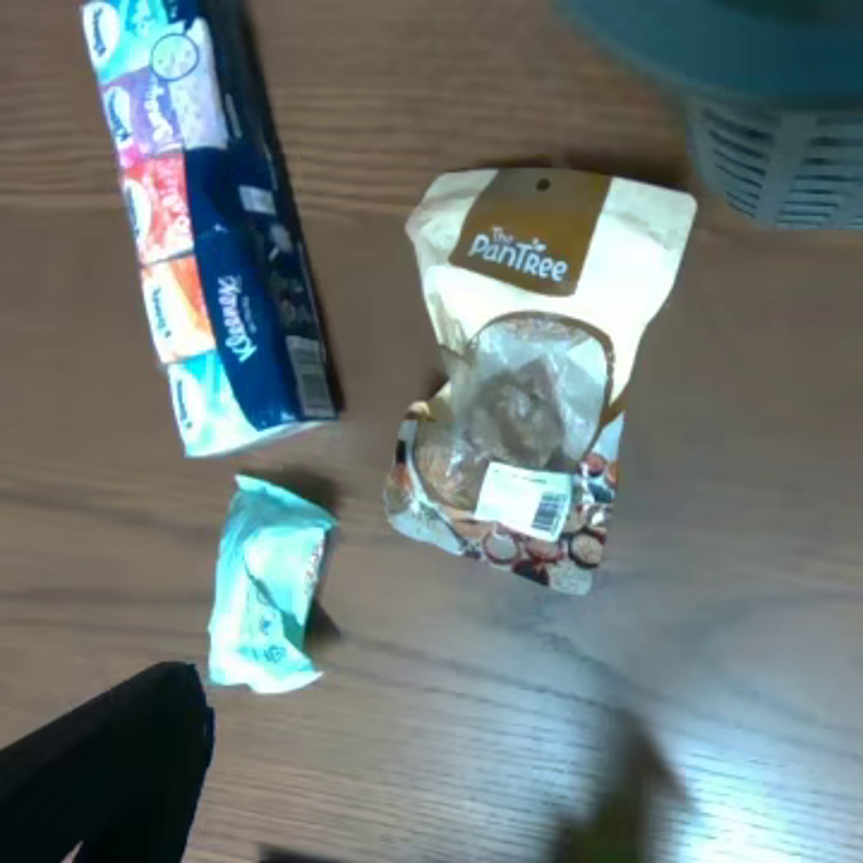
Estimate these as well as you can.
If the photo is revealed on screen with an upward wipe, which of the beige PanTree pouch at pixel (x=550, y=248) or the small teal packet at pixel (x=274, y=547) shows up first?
the small teal packet
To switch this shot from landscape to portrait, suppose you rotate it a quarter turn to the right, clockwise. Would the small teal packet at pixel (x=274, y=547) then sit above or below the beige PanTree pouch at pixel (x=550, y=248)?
above
